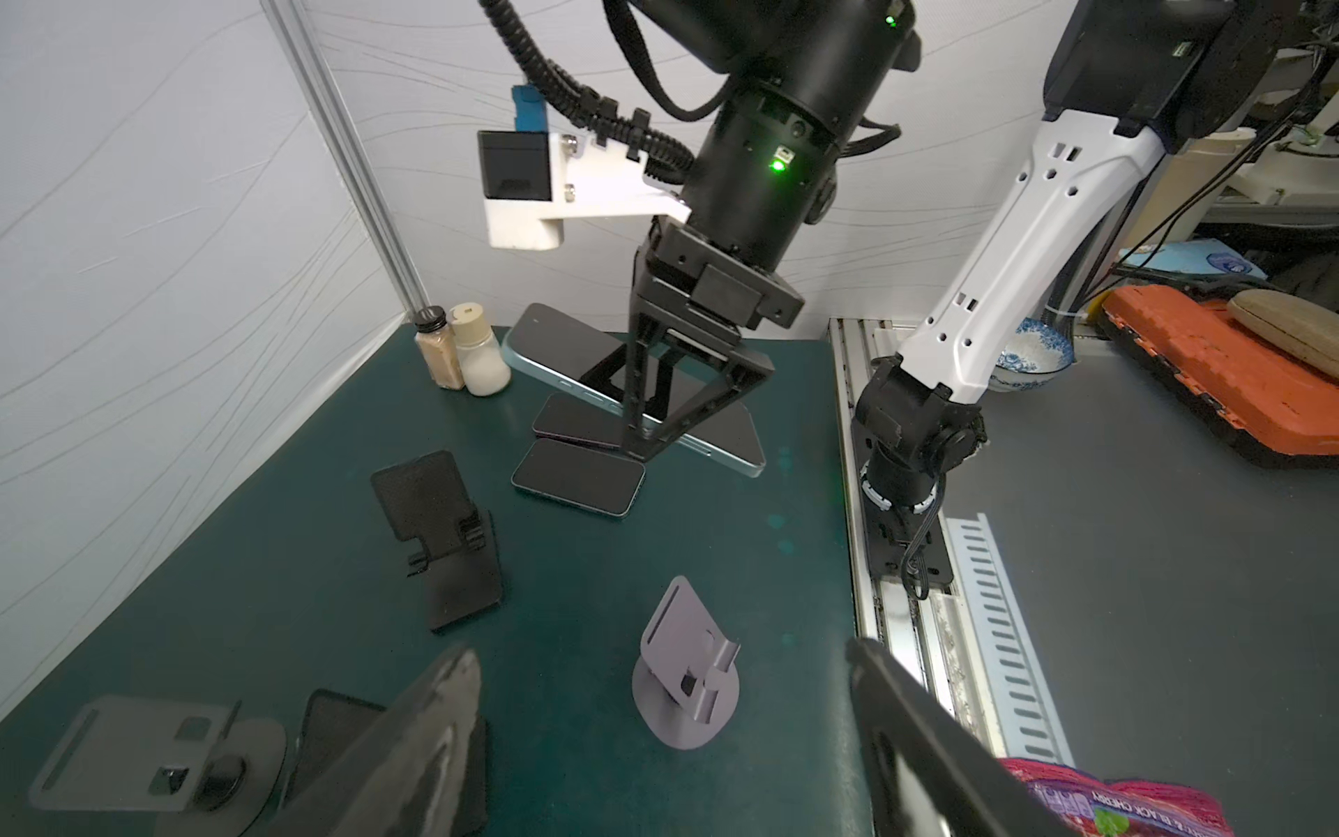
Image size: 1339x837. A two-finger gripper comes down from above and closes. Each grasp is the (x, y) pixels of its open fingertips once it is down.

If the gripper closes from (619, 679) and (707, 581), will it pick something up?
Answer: Yes

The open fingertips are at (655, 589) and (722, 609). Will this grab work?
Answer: Yes

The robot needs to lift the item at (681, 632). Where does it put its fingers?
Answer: [[634, 688], [709, 589]]

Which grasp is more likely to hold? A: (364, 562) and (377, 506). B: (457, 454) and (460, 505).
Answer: B

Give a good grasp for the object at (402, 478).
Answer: [[375, 511], [469, 472]]

